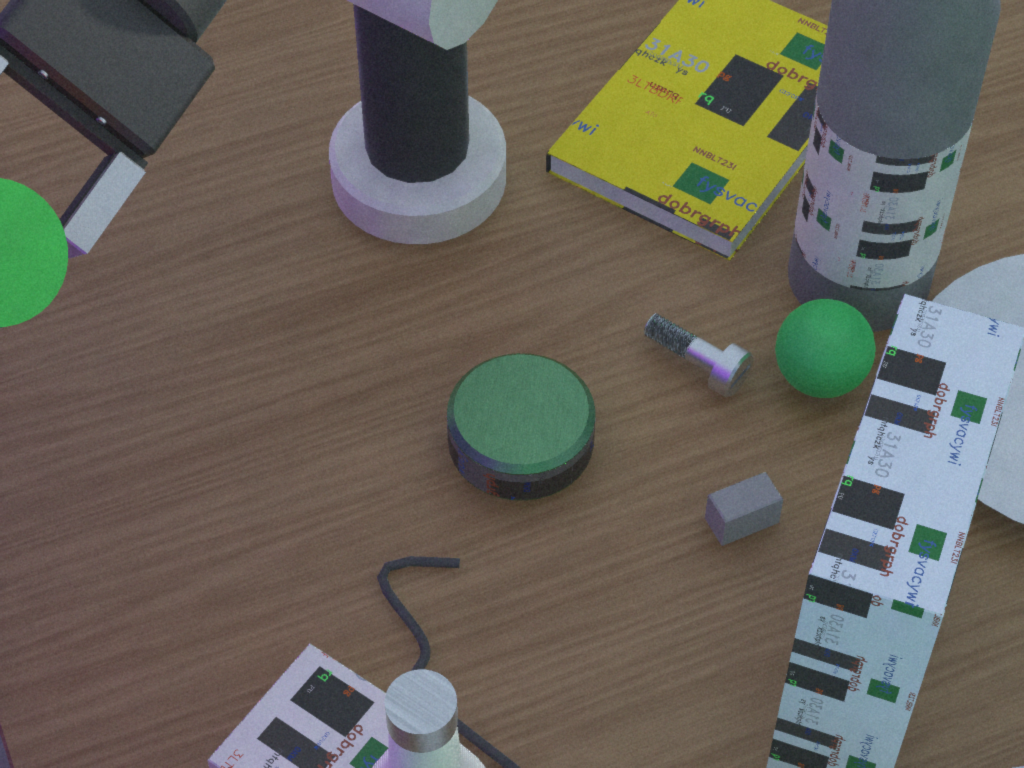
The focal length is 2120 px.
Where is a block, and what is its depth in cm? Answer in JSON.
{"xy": [743, 508], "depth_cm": 117.7}
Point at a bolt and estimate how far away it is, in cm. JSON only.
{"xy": [703, 354], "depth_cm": 124.6}
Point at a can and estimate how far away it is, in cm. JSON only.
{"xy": [521, 426], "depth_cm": 120.0}
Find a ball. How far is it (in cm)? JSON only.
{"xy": [825, 348], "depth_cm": 121.1}
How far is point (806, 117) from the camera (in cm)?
136.3
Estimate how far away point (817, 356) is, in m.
1.213
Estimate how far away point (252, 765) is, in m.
1.084
